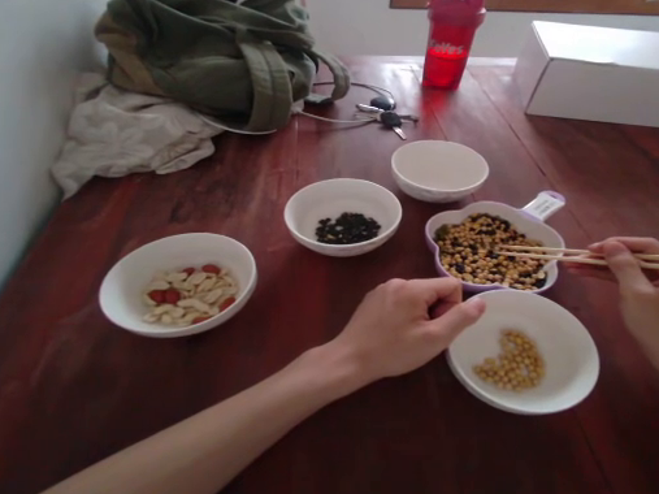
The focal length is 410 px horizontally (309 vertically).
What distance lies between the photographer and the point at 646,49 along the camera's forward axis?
55.6 centimetres

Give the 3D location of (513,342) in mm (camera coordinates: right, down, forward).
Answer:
(165, 112, 373)

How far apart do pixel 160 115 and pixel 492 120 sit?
490mm

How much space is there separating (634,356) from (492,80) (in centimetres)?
67.2

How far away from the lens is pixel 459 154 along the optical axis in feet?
1.55

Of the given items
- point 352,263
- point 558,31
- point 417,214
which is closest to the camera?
point 352,263

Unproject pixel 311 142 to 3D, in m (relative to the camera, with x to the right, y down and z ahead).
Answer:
(-0.026, -0.201, 0.584)

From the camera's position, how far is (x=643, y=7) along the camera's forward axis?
163.1cm

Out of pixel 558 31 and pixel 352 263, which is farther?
pixel 558 31

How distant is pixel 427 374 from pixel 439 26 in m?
0.65

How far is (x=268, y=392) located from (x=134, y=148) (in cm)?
40.7

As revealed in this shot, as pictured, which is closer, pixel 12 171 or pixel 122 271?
pixel 122 271

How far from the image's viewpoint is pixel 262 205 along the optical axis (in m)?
0.50

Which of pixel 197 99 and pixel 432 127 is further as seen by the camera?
pixel 432 127

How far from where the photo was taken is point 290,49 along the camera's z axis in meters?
0.59

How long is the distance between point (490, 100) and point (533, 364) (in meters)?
0.58

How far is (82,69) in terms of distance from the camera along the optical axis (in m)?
0.57

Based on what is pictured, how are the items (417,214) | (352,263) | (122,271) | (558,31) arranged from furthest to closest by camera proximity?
1. (558,31)
2. (417,214)
3. (352,263)
4. (122,271)

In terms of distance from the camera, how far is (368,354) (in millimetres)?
330

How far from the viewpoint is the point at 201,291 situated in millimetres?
414

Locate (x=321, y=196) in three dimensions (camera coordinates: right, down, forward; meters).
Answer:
(-0.008, -0.073, 0.441)

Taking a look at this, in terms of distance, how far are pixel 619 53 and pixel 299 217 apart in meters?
0.61

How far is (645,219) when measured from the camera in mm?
466
